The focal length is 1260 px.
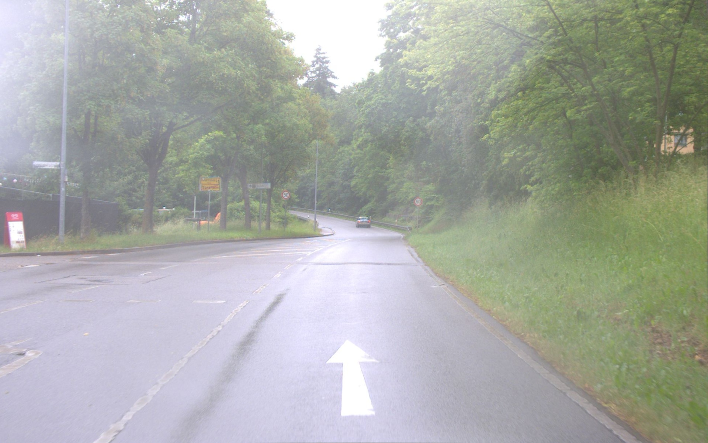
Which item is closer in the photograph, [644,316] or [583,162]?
[644,316]

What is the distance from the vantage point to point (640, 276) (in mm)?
20554

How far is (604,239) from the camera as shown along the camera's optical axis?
92.7 ft

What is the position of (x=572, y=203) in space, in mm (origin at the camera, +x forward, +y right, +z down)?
(34723, 6061, -379)

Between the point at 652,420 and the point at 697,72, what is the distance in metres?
25.3

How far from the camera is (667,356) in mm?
13497

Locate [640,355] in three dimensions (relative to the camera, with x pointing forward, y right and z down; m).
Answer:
(11.95, 2.73, 1.30)

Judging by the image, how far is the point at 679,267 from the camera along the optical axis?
1907 cm

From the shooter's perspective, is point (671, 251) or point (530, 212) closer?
point (671, 251)

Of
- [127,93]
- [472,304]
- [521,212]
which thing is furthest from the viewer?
[521,212]

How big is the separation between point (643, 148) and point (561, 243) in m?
5.65

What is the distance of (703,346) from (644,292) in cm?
451

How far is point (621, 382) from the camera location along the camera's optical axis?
34.0ft

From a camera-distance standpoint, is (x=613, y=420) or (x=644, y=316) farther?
(x=644, y=316)

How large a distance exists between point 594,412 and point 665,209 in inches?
557

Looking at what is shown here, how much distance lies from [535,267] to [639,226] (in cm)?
259

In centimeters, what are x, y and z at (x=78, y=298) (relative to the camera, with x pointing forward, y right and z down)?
(1961, -424, 126)

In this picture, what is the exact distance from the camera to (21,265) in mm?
30560

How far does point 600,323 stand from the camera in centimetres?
1567

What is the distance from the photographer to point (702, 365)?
40.2 ft

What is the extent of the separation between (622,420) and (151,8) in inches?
1358

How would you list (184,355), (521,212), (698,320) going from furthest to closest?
(521,212) > (698,320) > (184,355)

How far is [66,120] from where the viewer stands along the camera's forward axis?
131ft
